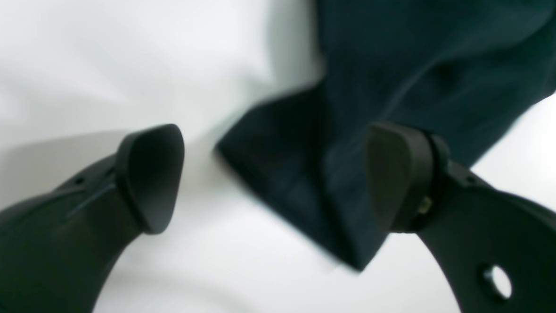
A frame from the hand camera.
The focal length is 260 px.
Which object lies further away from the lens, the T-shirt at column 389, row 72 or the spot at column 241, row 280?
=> spot at column 241, row 280
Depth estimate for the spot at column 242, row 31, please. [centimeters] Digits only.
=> 13.7
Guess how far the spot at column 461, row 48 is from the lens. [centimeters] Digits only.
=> 14.3
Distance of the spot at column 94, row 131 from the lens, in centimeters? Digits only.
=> 11.8
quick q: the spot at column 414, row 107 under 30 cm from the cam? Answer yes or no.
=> yes
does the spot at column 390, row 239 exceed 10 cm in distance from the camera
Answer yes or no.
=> yes
